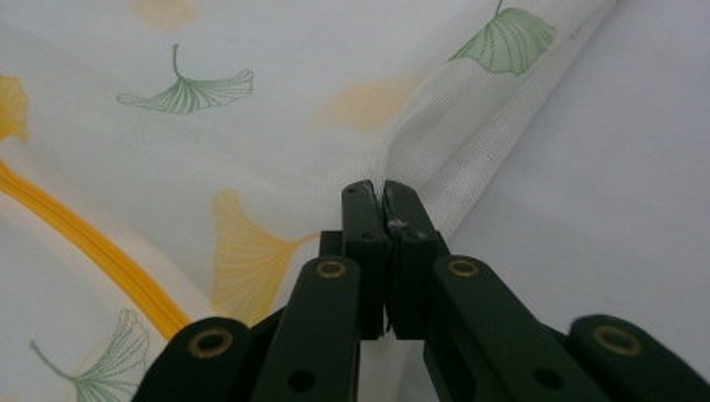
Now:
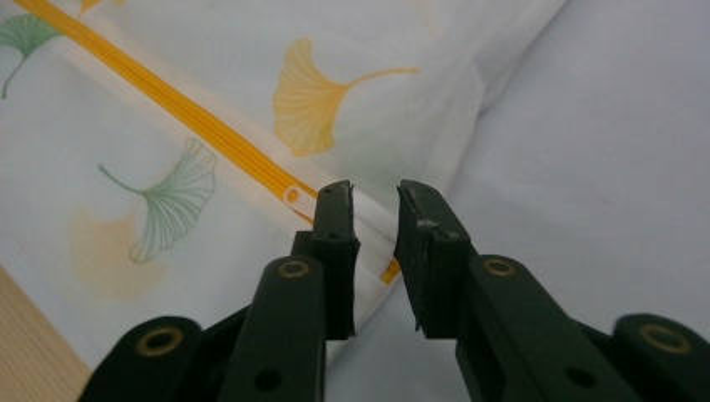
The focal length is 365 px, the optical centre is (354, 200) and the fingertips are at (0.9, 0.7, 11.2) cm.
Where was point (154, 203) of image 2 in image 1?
[83, 395]
